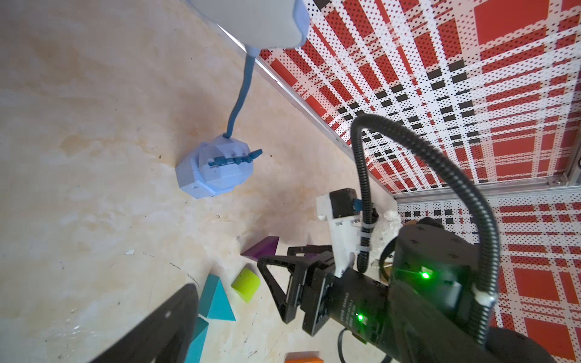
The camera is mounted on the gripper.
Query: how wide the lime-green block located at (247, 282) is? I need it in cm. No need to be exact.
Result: A gripper closing on the lime-green block located at (247, 282) needs an opening of about 3 cm.
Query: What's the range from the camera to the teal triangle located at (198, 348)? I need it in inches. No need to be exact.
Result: Seen from the camera, the teal triangle located at (198, 348) lies at a depth of 9 in.
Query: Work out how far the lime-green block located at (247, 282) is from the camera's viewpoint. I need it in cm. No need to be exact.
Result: From the viewpoint of this photo, the lime-green block located at (247, 282) is 29 cm away.
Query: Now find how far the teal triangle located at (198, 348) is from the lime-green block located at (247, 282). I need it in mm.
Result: The segment joining the lime-green block located at (247, 282) and the teal triangle located at (198, 348) has a length of 85 mm.
